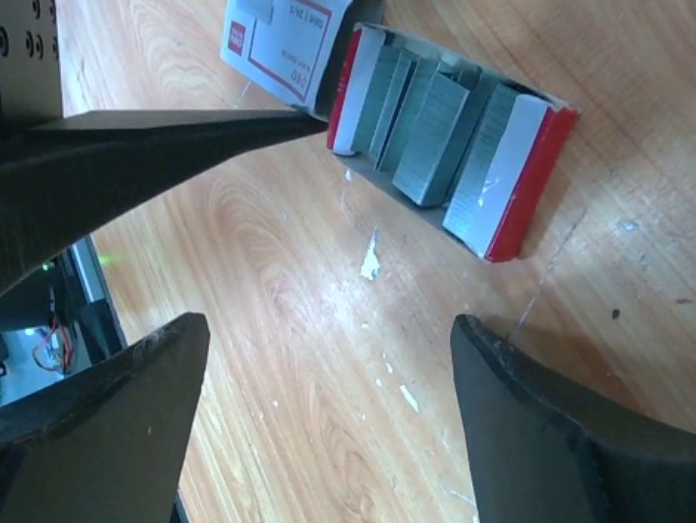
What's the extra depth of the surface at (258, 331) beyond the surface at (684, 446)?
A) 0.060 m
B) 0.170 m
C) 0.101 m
B) 0.170 m
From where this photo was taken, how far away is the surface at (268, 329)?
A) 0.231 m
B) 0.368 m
A) 0.231 m
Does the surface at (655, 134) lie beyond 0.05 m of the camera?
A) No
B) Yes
B) Yes
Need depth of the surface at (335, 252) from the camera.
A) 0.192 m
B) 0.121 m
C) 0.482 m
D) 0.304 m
A) 0.192 m
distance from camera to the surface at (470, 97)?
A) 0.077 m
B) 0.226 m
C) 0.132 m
C) 0.132 m
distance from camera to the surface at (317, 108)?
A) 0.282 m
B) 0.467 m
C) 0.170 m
C) 0.170 m
